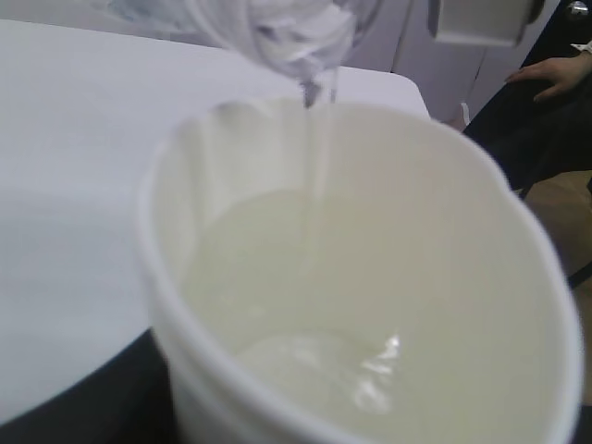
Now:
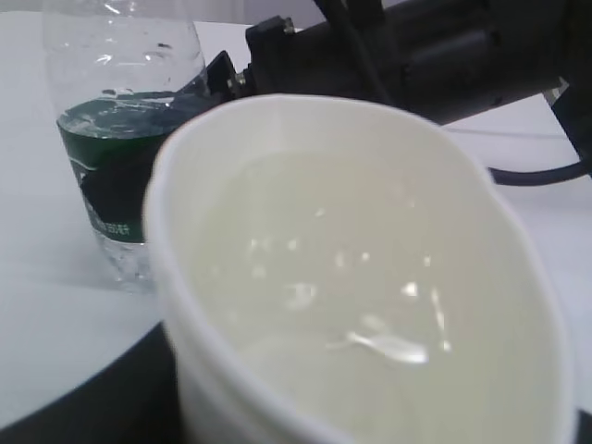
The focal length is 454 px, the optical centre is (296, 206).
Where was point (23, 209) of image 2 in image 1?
out of view
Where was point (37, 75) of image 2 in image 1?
out of view
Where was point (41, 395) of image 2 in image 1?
out of view
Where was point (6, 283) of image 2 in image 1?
out of view
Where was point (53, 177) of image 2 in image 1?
out of view
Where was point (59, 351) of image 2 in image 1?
out of view
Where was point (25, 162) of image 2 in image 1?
out of view
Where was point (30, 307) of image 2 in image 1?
out of view
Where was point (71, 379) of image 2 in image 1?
out of view
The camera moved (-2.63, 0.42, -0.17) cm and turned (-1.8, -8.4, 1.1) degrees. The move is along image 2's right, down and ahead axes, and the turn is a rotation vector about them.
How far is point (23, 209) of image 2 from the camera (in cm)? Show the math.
Same point in image 1: out of view, so can't triangulate
Depth ≈ 28.0 cm
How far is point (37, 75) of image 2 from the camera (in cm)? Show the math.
Same point in image 1: out of view, so can't triangulate
Depth ≈ 41.7 cm
